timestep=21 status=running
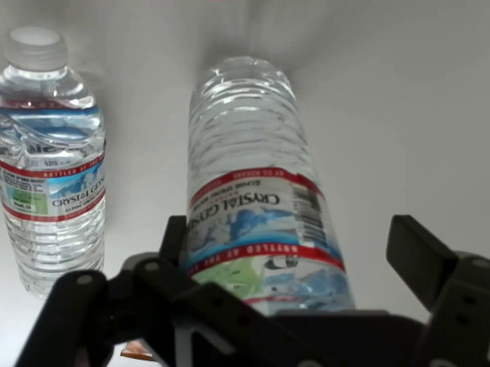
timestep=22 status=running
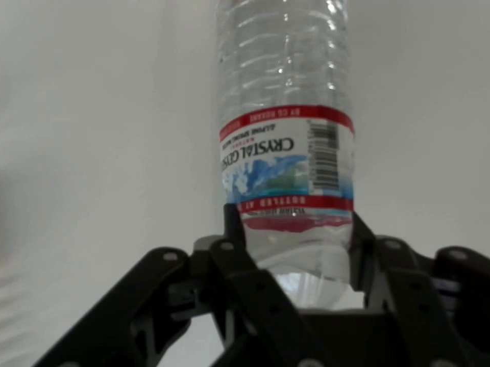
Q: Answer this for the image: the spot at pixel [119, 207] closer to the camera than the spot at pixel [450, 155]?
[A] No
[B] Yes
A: B
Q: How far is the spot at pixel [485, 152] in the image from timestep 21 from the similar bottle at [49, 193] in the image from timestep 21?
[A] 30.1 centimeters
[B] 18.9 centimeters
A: A
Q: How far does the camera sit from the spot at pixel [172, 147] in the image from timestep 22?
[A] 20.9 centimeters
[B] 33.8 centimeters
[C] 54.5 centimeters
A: A
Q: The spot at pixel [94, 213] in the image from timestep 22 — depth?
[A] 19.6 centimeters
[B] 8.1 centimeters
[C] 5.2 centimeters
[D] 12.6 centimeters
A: A
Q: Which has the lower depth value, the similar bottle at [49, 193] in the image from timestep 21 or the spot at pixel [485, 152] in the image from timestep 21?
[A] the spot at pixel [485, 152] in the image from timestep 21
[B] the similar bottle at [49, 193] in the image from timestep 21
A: B
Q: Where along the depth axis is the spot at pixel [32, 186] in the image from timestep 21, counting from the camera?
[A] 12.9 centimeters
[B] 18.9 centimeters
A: B
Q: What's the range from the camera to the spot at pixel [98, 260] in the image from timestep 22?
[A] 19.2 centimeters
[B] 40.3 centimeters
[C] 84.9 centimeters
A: A
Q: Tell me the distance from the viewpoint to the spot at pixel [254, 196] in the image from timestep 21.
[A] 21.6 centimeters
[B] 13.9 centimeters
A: B
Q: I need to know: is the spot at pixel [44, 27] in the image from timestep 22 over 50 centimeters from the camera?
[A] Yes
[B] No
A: B
